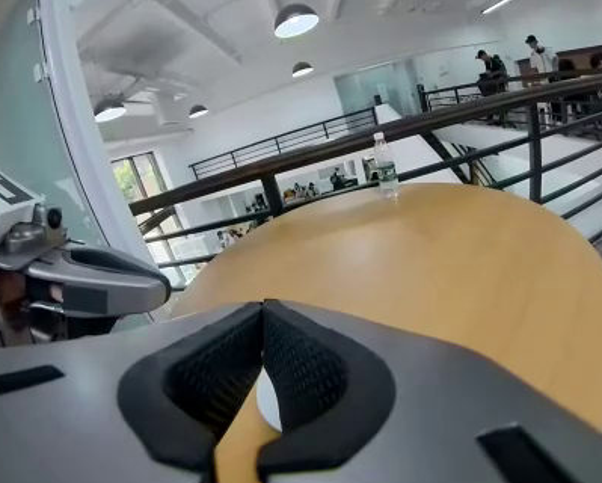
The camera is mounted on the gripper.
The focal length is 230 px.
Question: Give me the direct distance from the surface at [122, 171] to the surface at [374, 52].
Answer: Approximately 726.7 cm.

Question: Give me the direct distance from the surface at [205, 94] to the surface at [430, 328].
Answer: Approximately 660.1 cm.

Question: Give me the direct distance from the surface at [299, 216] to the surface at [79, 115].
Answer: Approximately 106.7 cm.

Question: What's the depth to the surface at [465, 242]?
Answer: Close to 47.9 cm.

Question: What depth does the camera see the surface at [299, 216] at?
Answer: Somewhere near 88.4 cm.

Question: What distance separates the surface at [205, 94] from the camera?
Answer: The depth is 485.2 cm.

